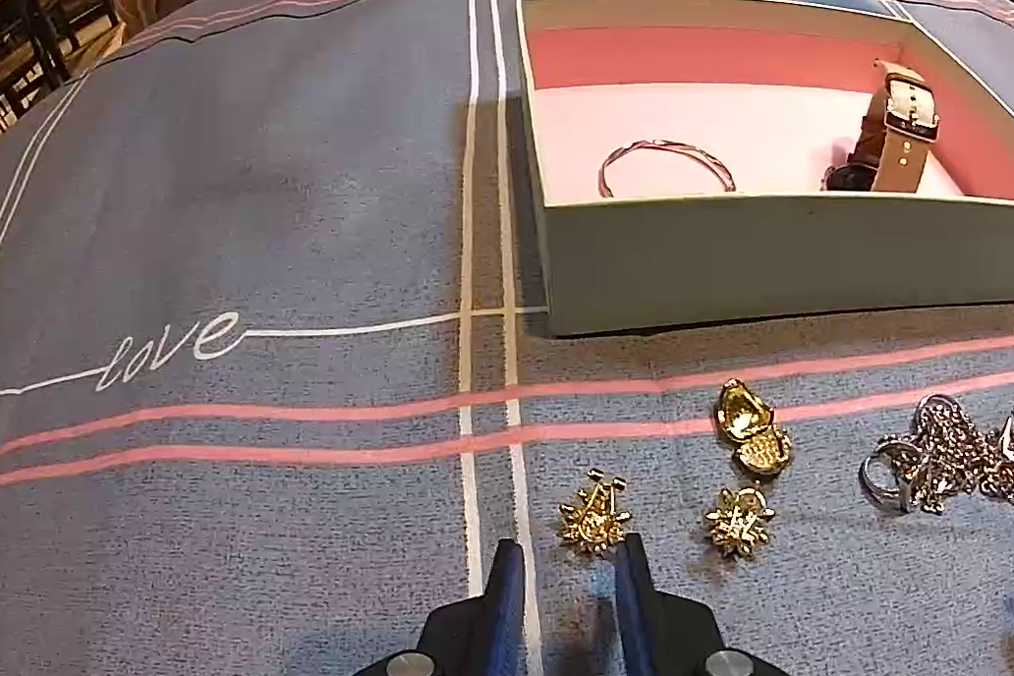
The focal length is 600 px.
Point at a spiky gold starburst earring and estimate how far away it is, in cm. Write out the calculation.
Location: (592, 518)
Opposite edges: (569, 548), (625, 481)
Span in pixels = √((625 − 569)² + (548 − 481)²) = 87 px
Actual span ≈ 2.3 cm
Distance from the camera = focal length × actual span / span in pixels = 600 × 2.3 / 87 = 15.9 cm
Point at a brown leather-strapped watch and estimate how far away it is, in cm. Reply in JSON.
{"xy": [890, 130], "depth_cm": 16.5}
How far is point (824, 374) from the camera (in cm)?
17.0
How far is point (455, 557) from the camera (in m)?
0.142
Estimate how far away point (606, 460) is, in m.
0.157
